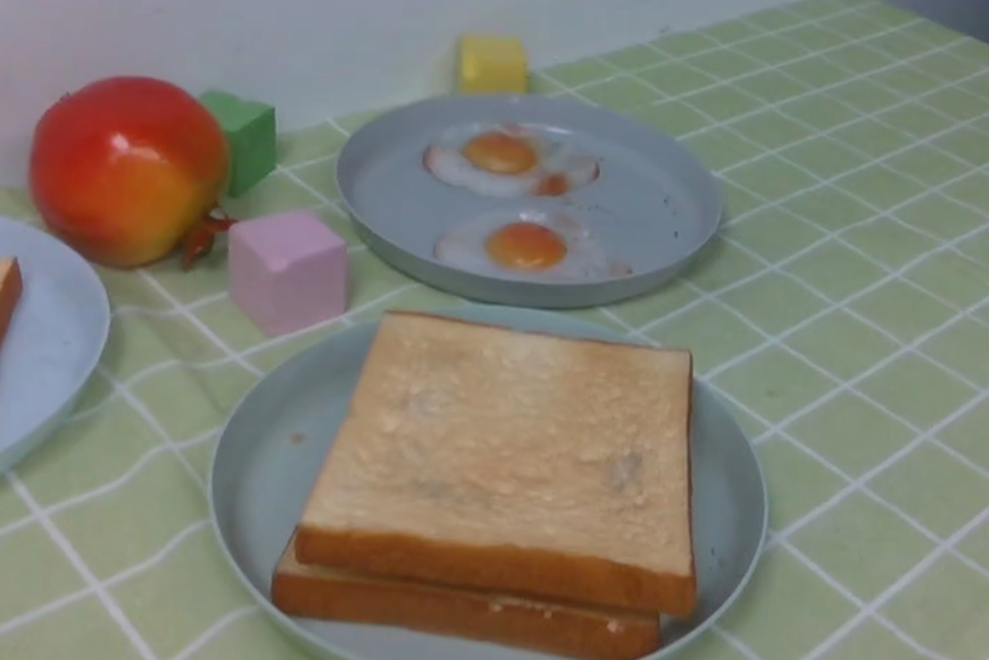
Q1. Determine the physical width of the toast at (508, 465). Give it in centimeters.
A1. around 11.1 cm

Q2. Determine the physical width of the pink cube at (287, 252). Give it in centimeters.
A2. around 4.8 cm

